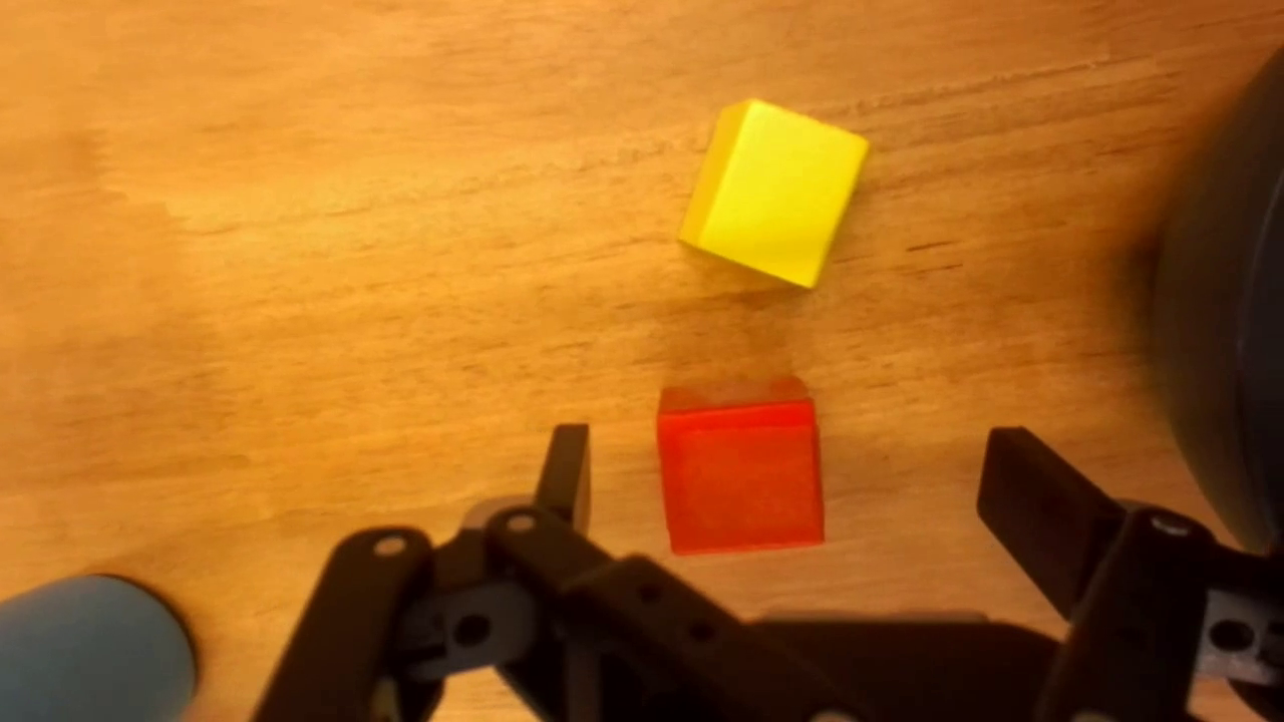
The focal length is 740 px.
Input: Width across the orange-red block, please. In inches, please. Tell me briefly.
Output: 1.4 inches wide.
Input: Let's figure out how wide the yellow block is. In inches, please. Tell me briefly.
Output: Something like 1.4 inches.
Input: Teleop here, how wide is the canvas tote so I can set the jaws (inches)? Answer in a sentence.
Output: I can't find the canvas tote in this picture.
